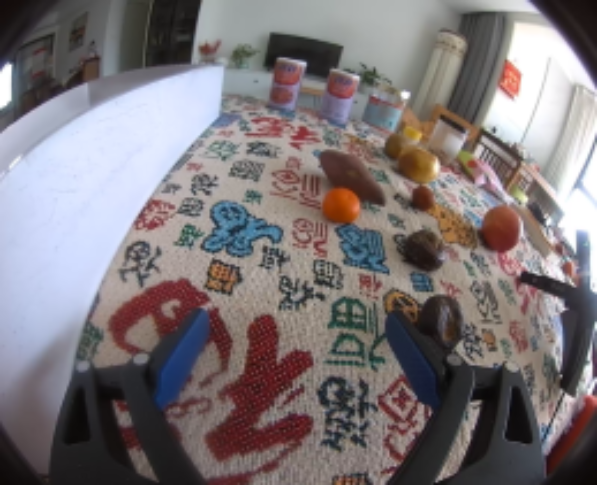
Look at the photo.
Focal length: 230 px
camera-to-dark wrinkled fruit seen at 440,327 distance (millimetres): 112
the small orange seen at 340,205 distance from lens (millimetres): 181
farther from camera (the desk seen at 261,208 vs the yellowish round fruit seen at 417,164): yellowish round fruit
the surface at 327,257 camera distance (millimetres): 165
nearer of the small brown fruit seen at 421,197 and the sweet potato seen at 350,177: sweet potato
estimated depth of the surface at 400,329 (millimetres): 94
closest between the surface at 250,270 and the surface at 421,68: surface at 250,270
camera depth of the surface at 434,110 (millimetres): 1871
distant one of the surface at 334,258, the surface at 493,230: surface at 493,230
